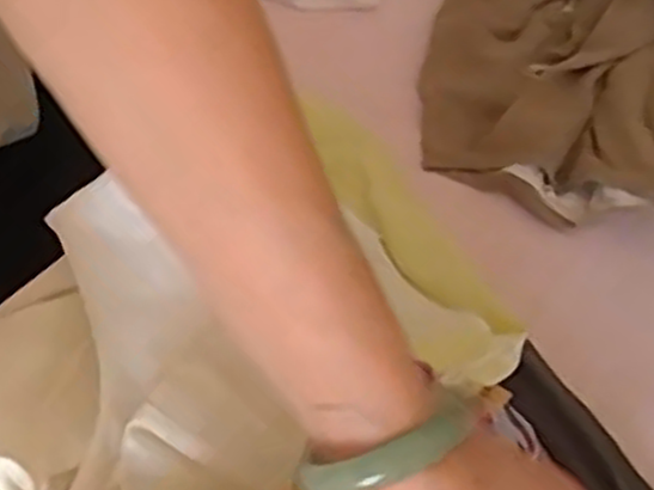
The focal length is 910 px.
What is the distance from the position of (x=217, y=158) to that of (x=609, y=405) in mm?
372

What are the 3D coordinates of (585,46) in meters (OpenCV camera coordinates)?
(0.199, -0.156, 0.720)

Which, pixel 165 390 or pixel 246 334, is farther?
pixel 165 390

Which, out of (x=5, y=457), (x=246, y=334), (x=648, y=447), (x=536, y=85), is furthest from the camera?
(x=536, y=85)

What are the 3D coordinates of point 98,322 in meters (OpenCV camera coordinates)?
(-0.120, 0.040, 0.470)

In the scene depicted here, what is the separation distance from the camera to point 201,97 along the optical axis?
0.274 metres

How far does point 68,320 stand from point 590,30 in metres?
0.486

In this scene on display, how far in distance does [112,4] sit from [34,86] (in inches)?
12.64

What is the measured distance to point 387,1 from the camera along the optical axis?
0.766 m

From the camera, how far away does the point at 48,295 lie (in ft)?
1.562

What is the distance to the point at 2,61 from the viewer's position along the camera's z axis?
558 millimetres

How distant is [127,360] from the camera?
464mm

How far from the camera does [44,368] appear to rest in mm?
464

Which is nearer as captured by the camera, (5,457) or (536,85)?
(5,457)

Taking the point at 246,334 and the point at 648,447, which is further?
the point at 648,447

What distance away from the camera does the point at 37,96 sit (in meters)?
0.561

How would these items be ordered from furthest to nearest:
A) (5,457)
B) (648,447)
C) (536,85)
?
1. (536,85)
2. (648,447)
3. (5,457)

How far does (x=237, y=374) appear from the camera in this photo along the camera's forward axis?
46.5cm

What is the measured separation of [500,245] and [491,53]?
17.0 cm

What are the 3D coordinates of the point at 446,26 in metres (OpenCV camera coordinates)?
(0.096, -0.177, 0.739)

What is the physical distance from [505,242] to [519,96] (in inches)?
4.91

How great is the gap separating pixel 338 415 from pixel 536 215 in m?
0.381

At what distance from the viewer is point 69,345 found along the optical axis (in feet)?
1.587
